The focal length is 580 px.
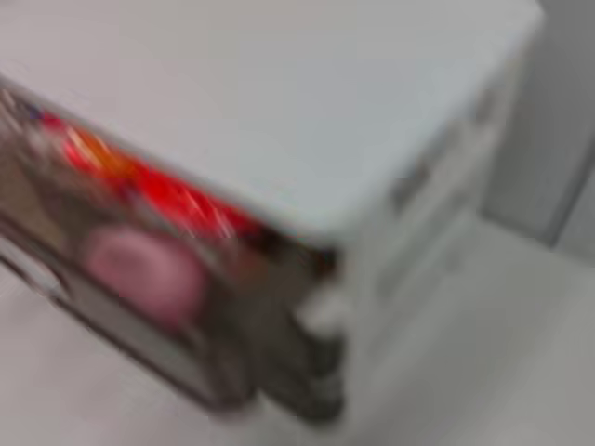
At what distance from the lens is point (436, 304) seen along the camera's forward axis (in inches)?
21.85

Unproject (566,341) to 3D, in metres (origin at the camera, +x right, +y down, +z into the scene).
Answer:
(0.264, 0.115, 0.541)

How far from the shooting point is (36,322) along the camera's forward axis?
0.535m

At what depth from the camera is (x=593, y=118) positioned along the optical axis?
49.5 centimetres

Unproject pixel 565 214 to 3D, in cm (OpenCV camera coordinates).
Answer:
(27.6, -0.3, 56.7)

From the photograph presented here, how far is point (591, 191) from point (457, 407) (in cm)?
23.1

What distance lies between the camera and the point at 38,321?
536 millimetres

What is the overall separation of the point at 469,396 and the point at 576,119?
260mm

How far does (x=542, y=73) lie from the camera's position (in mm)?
485

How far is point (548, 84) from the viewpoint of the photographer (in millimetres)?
489

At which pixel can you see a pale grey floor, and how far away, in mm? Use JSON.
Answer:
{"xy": [483, 344], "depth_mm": 539}

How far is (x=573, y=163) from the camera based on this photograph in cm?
53.4

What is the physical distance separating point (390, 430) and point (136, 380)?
0.742 ft

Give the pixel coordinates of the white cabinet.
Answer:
(307,121)

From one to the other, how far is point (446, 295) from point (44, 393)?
1.236 ft

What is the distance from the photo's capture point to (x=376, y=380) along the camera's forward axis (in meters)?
0.514
